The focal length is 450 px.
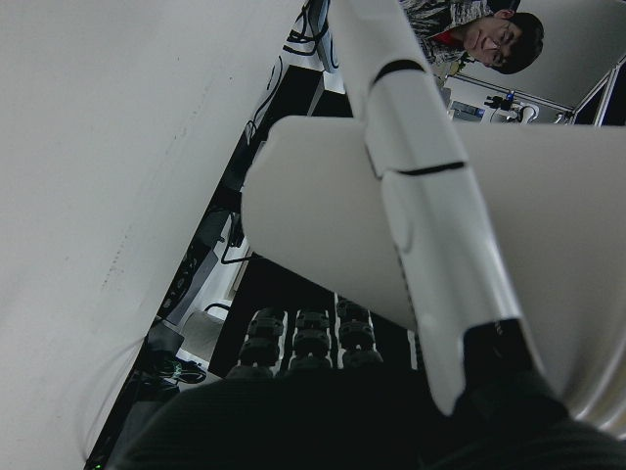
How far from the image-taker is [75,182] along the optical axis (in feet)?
1.170

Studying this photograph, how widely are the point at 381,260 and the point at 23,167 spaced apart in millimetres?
295

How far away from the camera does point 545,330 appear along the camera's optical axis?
9.4cm

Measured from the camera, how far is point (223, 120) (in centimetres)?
54.4

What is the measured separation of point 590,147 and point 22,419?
47.2 centimetres

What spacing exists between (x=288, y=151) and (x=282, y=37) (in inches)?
21.30

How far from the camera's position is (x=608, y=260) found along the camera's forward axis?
0.307ft

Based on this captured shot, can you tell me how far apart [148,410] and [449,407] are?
2.401ft

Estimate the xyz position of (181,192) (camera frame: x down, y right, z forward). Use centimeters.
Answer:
(-5.2, -15.0, 51.1)

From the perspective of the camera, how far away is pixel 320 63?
3.308ft

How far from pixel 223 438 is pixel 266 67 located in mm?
581

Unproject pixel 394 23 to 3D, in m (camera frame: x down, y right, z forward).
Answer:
(-0.052, 0.019, 0.110)

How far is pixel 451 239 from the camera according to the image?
84 mm

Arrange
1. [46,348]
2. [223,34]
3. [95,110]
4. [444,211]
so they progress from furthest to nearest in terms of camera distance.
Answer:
[223,34] → [46,348] → [95,110] → [444,211]

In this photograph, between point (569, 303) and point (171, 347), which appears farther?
point (171, 347)

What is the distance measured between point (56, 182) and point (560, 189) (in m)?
0.346

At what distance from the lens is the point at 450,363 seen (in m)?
0.078

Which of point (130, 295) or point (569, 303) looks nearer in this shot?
point (569, 303)

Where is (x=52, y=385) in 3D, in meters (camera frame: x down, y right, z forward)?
(0.137, -0.244, 0.421)

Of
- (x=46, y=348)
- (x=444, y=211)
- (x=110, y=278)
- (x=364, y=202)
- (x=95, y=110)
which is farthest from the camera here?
(x=110, y=278)

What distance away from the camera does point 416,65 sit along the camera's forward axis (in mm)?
103

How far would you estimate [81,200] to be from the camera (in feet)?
1.216
